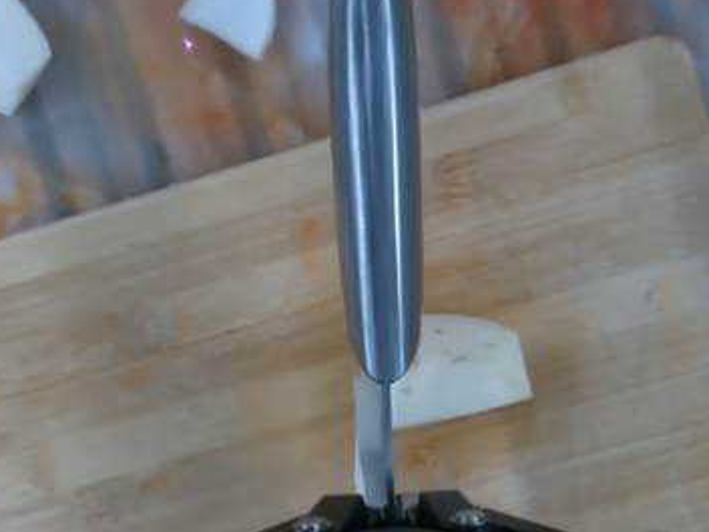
**How far from the camera would you say the spot at column 701, row 13 is, in inches?**
Approx. 13.1 inches.

**camera to the spot at column 525, row 55 distance pls
I need it in inches.**
Approx. 13.4 inches.

**please estimate depth for the spot at column 139, row 231
I need it in inches.**
Approx. 13.5 inches.

**Estimate the real-world distance between the spot at column 567, row 452 and the spot at column 521, row 231. I need it in inches.**
Approx. 3.3 inches.

**What's the distance from my viewpoint to the spot at column 567, row 452, in inches?**
Approx. 13.1 inches.

**The spot at column 434, row 398 is how far from the camera, in inches?**
Approx. 12.0 inches.

**What's the depth to the spot at column 511, row 263, in inches?**
Approx. 13.0 inches.

**How far back from the lens is the spot at column 521, row 231, in inches?**
Approx. 12.9 inches.

